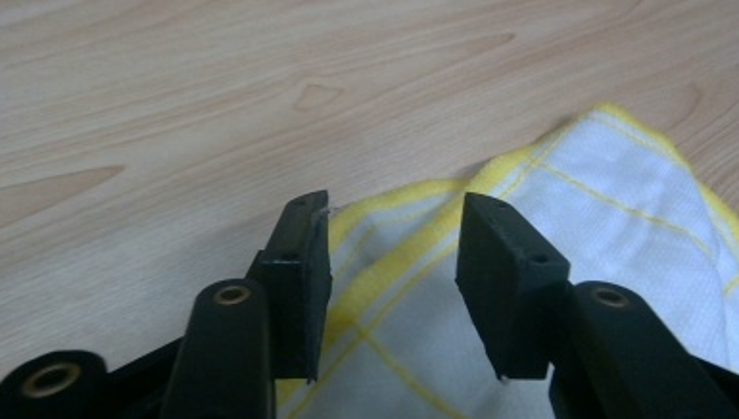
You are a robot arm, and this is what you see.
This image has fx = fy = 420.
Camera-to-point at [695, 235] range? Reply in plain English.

154 mm.

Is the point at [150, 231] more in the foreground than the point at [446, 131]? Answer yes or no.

yes

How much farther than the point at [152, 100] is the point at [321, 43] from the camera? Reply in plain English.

Close to 26 mm.

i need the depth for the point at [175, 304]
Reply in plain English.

I'd estimate 122 mm.

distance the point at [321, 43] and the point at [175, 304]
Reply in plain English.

Approximately 118 mm.

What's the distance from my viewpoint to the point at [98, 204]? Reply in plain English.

It's about 130 mm away.

